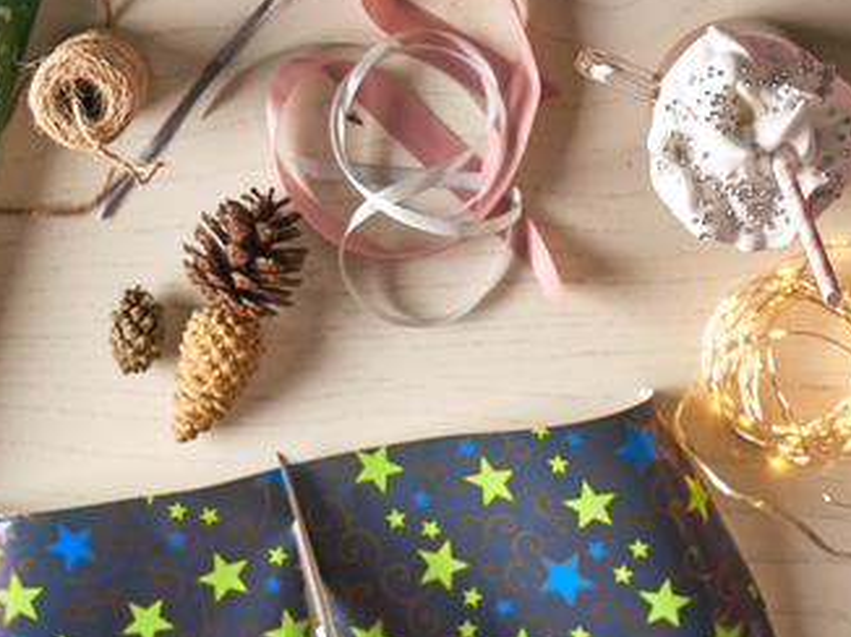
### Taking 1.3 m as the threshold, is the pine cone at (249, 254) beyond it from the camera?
no

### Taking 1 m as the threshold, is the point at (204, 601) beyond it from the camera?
no

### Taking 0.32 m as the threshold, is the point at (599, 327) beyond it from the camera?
yes

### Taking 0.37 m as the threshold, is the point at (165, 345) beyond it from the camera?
yes

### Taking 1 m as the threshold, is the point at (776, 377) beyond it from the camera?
no

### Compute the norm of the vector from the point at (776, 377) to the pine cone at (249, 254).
approximately 24.0 cm

